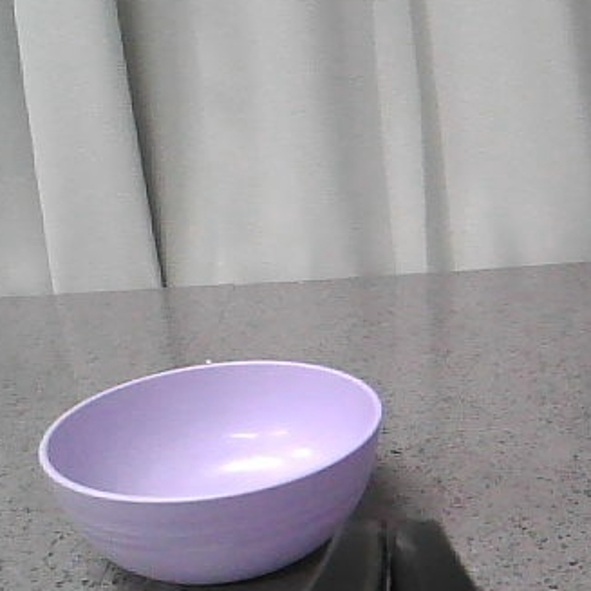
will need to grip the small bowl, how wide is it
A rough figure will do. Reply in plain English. For the small bowl, the width is 5 inches.
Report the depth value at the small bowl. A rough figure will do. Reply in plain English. The depth at the small bowl is 16 inches.
